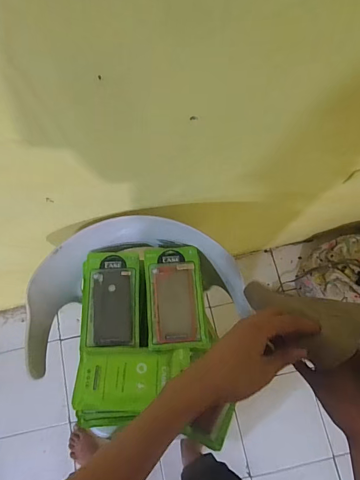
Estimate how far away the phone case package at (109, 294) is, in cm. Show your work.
Opposite edges: (110, 253), (109, 347)
Physical size ≈ 20.0 cm
Size in the image = √((110 − 109)² + (347 − 253)²) = 94 px
Focal length ≈ 350 px
Distance from the camera = focal length × physical size ÷ size in the image = 350 × 20.0 ÷ 94 = 74.5 cm
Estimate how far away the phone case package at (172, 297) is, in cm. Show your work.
Opposite edges: (174, 247), (180, 346)
Physical size ≈ 20.3 cm
Size in the image = √((180 − 174)² + (346 − 247)²) = 99 px
Distance from the camera = focal length × physical size ÷ size in the image = 350 × 20.3 ÷ 99 = 71.8 cm
